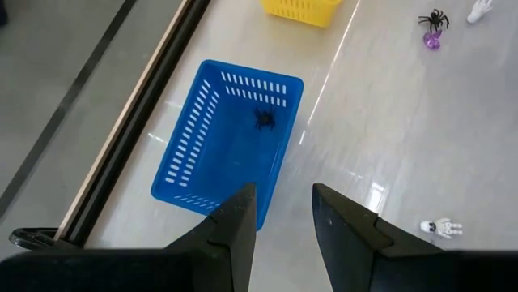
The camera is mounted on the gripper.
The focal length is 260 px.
Sideways move to line up with the blue basket at (223, 154), please. Give it in cm. Answer in a sentence. Answer: The lateral shift required before the jaws line up with the blue basket at (223, 154) is 5.5 cm left.
What is the full left/right, up/down, forward/back move of the jaws toward the black spider at (438, 17) in cm? Answer in a sentence. Answer: The arm brings its fingertips to the black spider at (438, 17) by translating the gripper 20.5 cm right, 9.8 cm up and 25.7 cm forward.
How close are the fingertips to the purple trinket at (430, 39), distance-wise in cm? Answer in a sentence. Answer: From the fingertips, the distance to the purple trinket at (430, 39) comes to 31.7 cm.
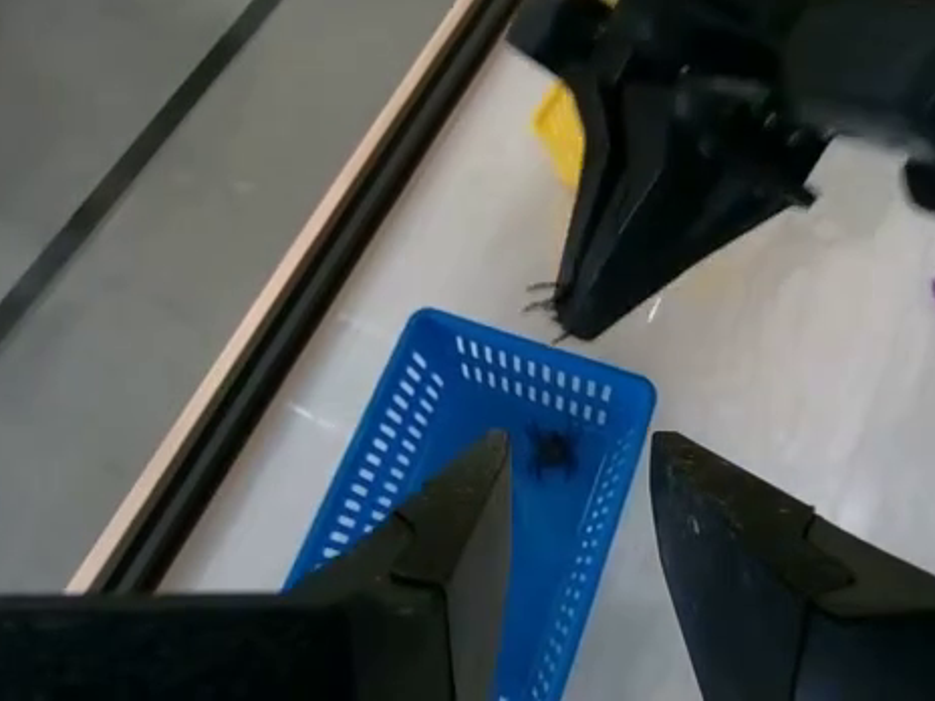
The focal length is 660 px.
Sideways move to line up with the blue basket at (474, 379), please. Give it in cm. Answer in a sentence. Answer: The lateral shift required before the jaws line up with the blue basket at (474, 379) is 3.5 cm left.
How close are the fingertips to the black spider at (555, 442), distance-wise in cm? Answer in a sentence. Answer: From the fingertips, the distance to the black spider at (555, 442) comes to 21.1 cm.
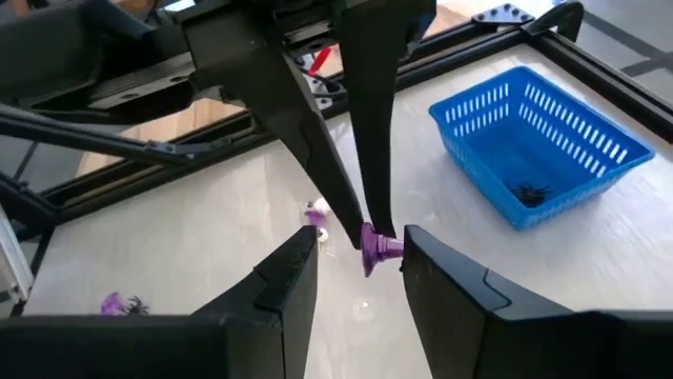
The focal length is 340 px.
Sideways move to line up with the tiny purple trinket at (382, 247), please. Give it in cm. Answer in a sentence. Answer: The lateral shift required before the jaws line up with the tiny purple trinket at (382, 247) is 0.7 cm right.
How close are the fingertips to the blue basket at (531, 143), distance-wise in cm? Answer in a sentence. Answer: From the fingertips, the distance to the blue basket at (531, 143) comes to 32.3 cm.
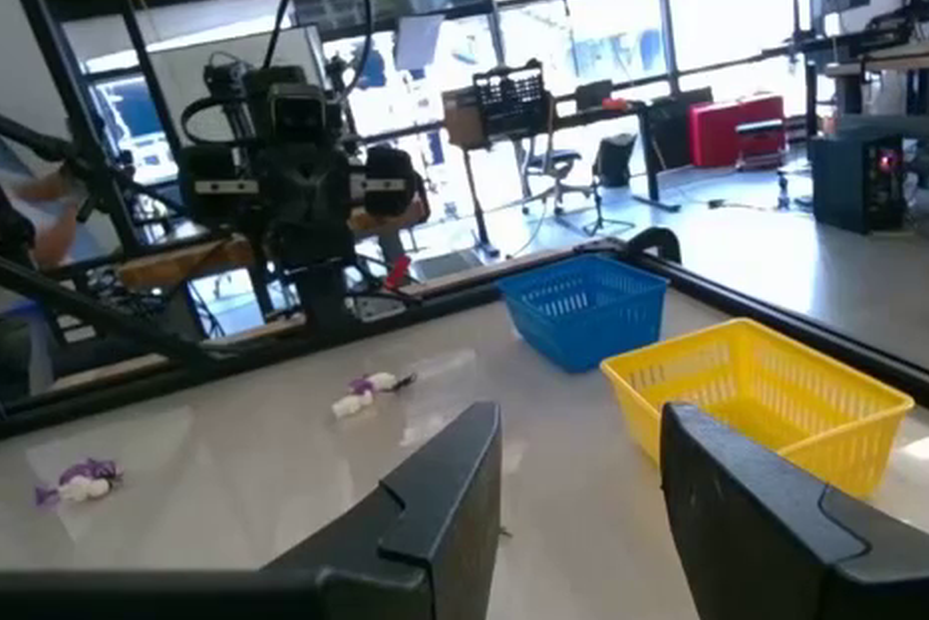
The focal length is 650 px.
Sideways move to line up with the yellow basket at (798, 401), please. Give it in cm. Answer in a sentence. Answer: The lateral shift required before the jaws line up with the yellow basket at (798, 401) is 15.2 cm right.
